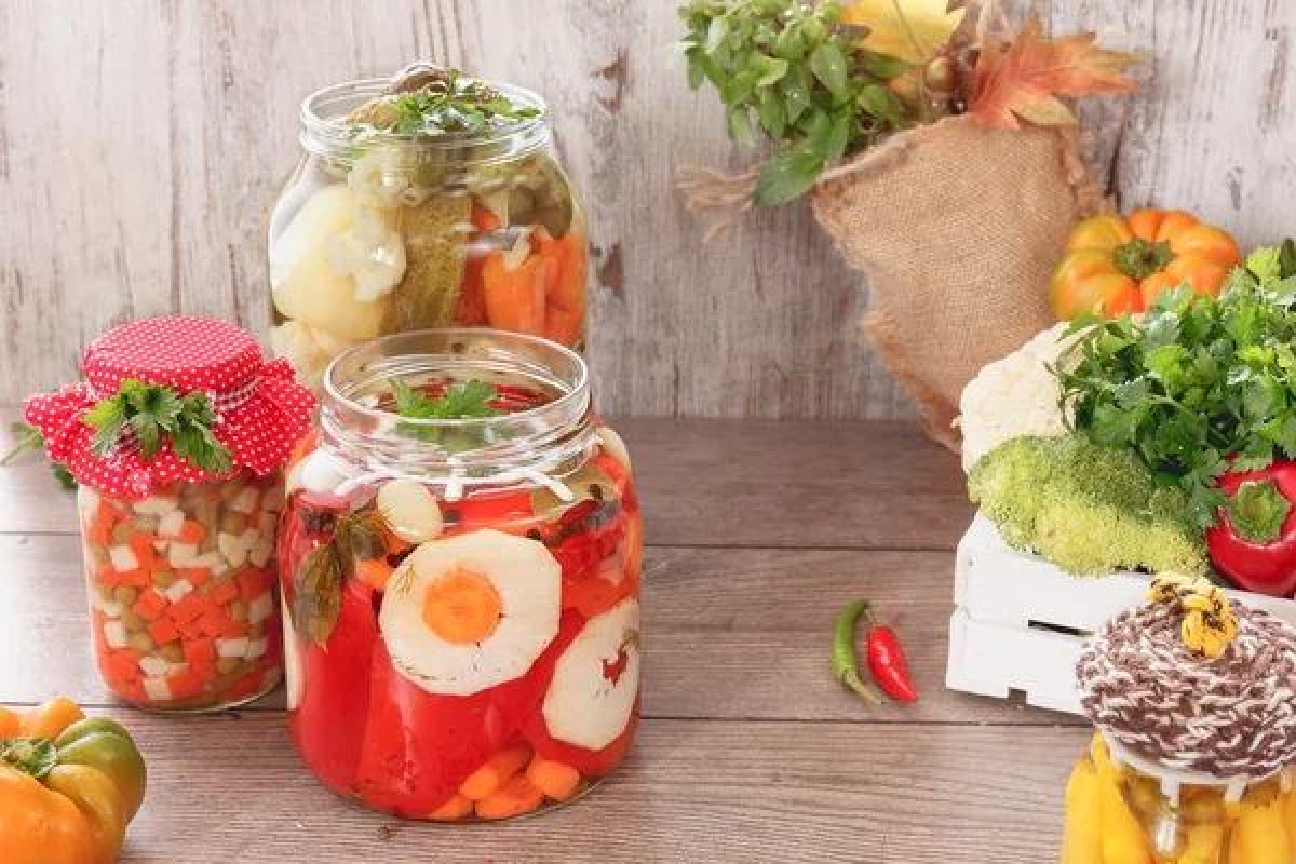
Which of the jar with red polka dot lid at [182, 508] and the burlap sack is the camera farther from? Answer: burlap sack
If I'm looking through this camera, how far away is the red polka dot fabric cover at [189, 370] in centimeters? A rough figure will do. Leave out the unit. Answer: 110
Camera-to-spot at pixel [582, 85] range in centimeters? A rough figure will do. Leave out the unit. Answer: 134
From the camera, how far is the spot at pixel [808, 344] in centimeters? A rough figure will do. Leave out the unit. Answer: 141
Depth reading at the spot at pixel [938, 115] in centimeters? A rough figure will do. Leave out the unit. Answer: 130
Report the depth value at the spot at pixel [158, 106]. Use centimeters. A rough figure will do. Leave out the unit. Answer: 136
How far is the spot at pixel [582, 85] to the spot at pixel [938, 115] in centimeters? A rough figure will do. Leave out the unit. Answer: 17
